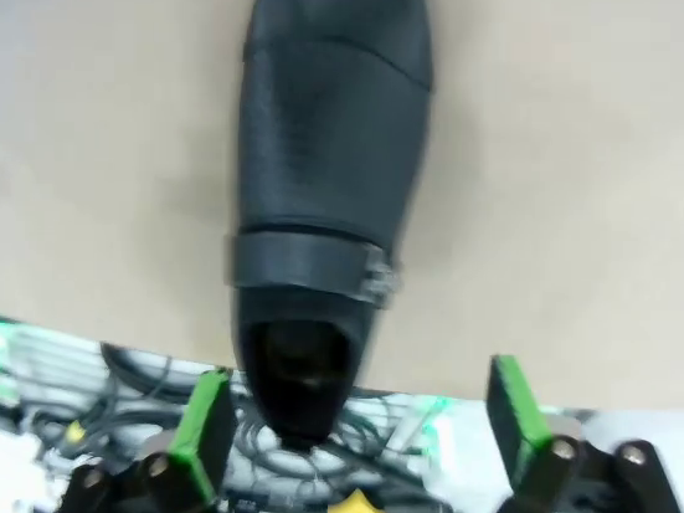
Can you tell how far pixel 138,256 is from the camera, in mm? approximately 279mm
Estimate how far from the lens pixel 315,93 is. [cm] approximately 17.5cm
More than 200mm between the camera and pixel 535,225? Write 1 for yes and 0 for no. 1
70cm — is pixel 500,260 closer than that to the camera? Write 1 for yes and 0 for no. 1
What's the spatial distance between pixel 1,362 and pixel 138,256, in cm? approximately 47.8cm
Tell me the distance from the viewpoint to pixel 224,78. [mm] approximately 212mm
